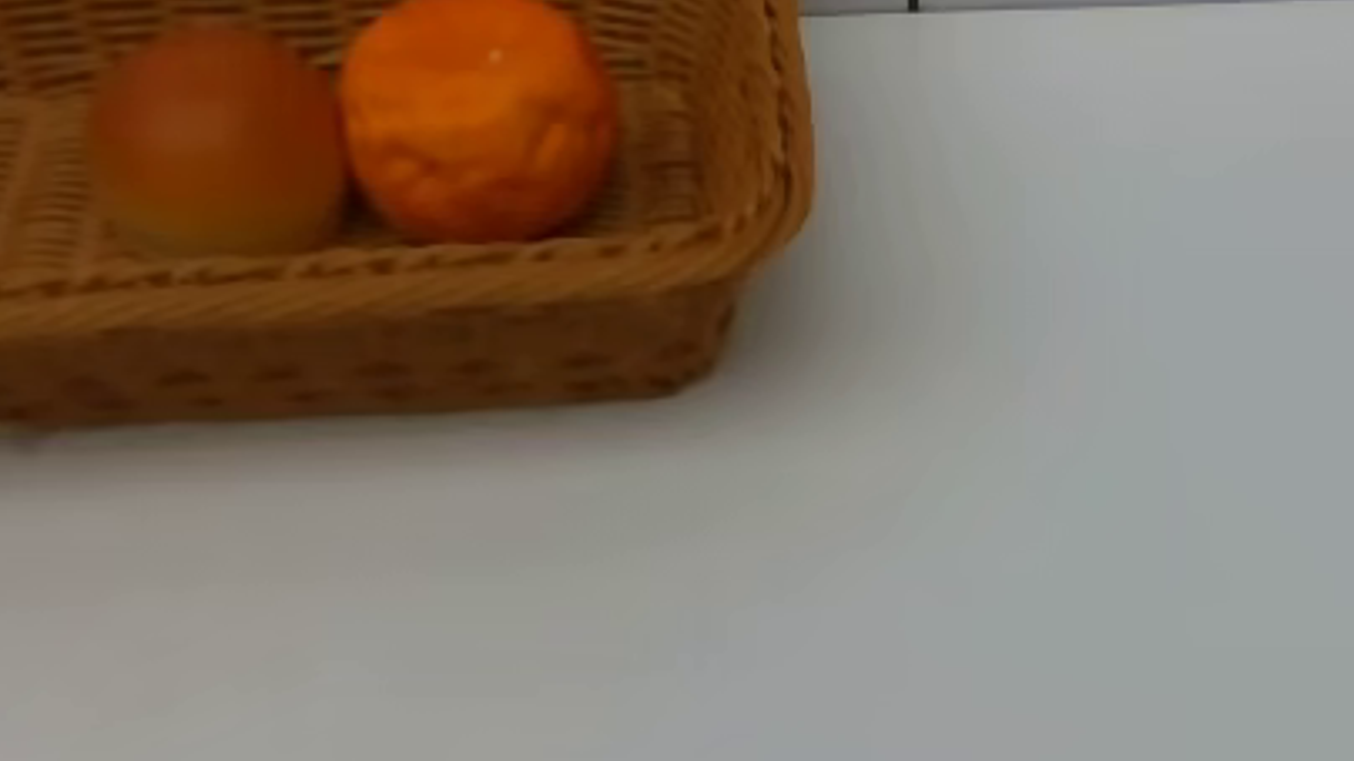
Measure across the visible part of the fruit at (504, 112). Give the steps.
Actual size ≈ 6.8 cm
Edge pixels: (346, 112), (614, 112)
Apparent size = 614 - 346 = 268 px
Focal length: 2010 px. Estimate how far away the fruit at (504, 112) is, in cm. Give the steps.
Depth = focal length × actual size / apparent size = 2010 × 6.8 / 268 = 51.0 cm
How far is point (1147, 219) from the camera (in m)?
0.58
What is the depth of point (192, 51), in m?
0.52
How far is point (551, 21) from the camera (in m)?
0.54
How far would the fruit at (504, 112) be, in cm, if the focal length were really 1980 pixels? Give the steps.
Depth = focal length × actual size / apparent size = 1980 × 6.8 / 268 = 50.2 cm
